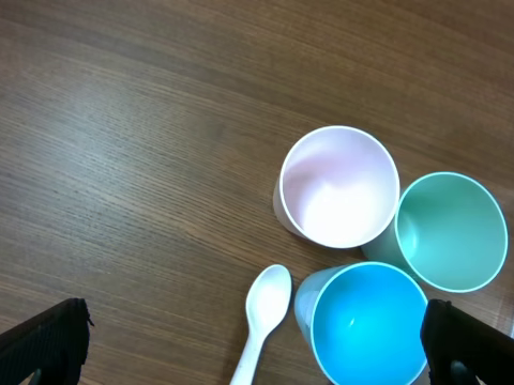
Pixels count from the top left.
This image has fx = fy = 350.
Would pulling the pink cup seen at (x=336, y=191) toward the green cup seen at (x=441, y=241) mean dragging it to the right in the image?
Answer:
yes
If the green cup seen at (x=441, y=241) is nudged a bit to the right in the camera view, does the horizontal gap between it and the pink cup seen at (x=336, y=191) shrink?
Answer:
no
